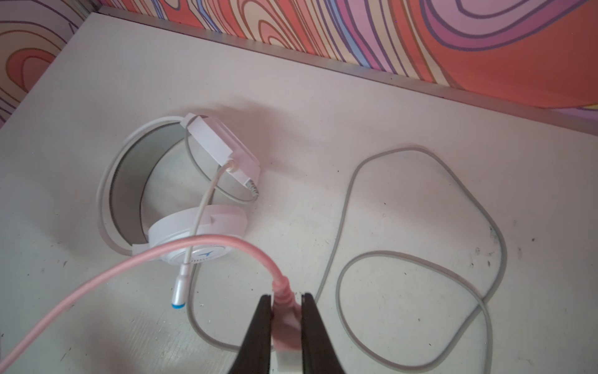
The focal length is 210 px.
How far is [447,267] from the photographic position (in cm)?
23.3

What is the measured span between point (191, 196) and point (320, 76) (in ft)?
0.857

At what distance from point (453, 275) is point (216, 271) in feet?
0.906

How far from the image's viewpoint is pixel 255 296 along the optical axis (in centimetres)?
25.3

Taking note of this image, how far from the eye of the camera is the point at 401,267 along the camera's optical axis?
0.785 ft

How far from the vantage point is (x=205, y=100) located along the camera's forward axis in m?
0.351

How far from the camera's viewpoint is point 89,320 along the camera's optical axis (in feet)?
0.897

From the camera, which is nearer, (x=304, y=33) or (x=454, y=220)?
(x=454, y=220)

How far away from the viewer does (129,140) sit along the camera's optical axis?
12.05 inches

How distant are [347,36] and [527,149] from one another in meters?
0.273

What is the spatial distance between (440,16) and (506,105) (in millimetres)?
145

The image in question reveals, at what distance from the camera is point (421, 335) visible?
8.61 inches

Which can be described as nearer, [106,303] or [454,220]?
[454,220]

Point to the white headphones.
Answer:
(194,233)

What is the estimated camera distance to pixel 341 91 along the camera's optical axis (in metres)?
0.318

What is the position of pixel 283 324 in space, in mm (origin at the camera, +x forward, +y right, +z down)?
(89, -1, 55)

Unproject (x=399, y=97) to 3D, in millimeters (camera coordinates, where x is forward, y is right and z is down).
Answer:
(301, 162, -119)
